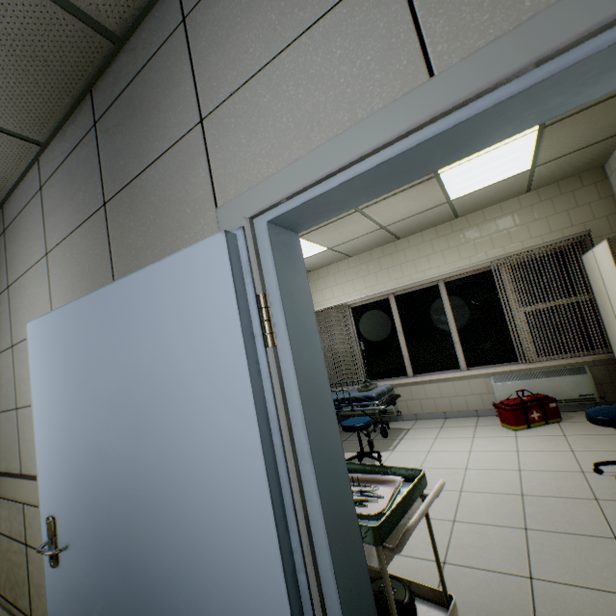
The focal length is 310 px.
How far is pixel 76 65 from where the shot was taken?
1.61 m

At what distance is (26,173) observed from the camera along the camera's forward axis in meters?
2.29

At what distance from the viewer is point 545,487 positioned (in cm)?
275

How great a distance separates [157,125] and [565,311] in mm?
5616

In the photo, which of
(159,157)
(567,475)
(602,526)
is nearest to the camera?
(159,157)

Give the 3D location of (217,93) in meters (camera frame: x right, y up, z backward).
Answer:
(-0.36, 0.84, -1.20)

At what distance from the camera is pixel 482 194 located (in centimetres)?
445

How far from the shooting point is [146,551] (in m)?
1.16

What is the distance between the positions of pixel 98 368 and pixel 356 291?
531 centimetres

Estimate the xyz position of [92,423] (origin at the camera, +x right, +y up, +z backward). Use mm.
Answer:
(-941, -507, -1347)

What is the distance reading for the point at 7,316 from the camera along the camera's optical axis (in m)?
2.52

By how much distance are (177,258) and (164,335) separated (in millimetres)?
292

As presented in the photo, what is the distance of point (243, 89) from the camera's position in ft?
3.70

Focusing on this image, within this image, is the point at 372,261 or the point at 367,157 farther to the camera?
the point at 372,261

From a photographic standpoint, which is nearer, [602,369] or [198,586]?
[198,586]

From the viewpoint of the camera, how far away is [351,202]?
105 centimetres

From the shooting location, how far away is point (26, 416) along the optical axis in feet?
7.44

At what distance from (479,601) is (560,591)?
1.46 feet

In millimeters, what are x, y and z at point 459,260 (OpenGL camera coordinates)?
(2588, 813, -5258)

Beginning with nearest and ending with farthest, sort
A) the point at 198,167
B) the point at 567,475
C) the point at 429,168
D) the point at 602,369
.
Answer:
the point at 429,168, the point at 198,167, the point at 567,475, the point at 602,369

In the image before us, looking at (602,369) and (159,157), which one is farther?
(602,369)

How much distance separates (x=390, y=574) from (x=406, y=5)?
2.45 metres

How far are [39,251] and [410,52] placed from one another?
255 cm
